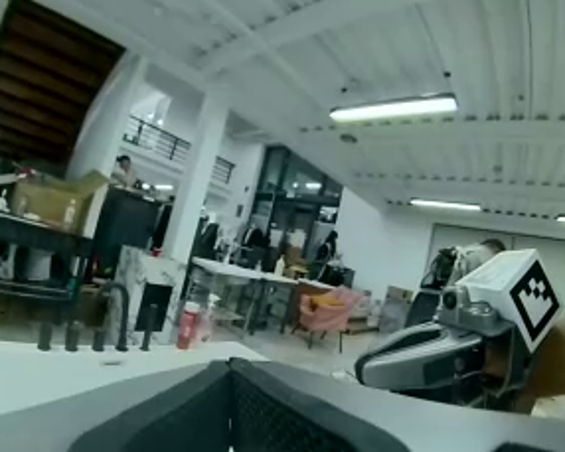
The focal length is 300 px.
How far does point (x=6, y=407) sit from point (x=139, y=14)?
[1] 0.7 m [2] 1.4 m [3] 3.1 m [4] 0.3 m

[3] 3.1 m

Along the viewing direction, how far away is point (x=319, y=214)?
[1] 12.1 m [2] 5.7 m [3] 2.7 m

[2] 5.7 m

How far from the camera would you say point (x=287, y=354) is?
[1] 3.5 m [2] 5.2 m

[1] 3.5 m

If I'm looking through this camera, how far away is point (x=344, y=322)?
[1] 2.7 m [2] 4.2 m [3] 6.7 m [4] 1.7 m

[2] 4.2 m

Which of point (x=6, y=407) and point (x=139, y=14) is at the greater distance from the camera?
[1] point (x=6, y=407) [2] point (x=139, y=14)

[2] point (x=139, y=14)

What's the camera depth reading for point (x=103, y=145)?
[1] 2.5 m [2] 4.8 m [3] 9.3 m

[1] 2.5 m

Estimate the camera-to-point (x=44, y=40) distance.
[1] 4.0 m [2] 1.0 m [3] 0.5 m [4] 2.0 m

[4] 2.0 m

